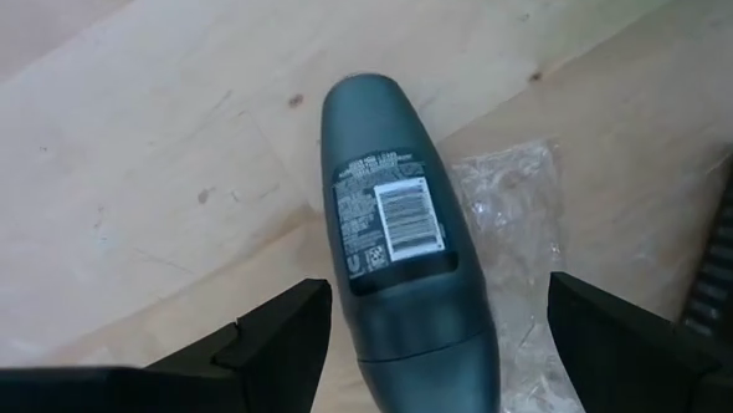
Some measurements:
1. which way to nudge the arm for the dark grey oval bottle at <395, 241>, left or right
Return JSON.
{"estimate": "left"}
